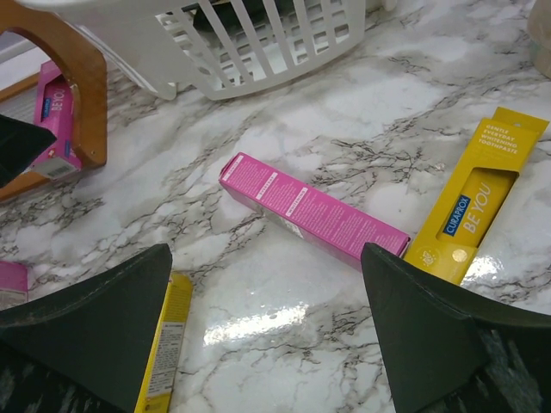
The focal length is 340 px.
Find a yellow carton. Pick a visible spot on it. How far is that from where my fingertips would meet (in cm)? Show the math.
Where the fingertips would meet: at (263, 253), depth ~ 14.9 cm
Yellow carton: at (444, 247), depth ~ 22.2 cm
Forward = object depth - fingertip depth = 22.2 - 14.9 = 7.3 cm
Right of the fingertips ~ 11.6 cm
Down from the fingertips ~ 0.6 cm
Distance = sqrt(forward**2 + right**2 + down**2) = sqrt(7.3**2 + 11.6**2 + 0.6**2) = 13.7 cm
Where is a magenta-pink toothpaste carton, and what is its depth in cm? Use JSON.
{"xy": [14, 294], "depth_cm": 34.4}
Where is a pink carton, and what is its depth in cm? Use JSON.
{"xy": [58, 161], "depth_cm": 34.3}
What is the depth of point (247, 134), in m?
0.347
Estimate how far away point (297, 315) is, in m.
0.269
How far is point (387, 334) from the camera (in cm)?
11.5
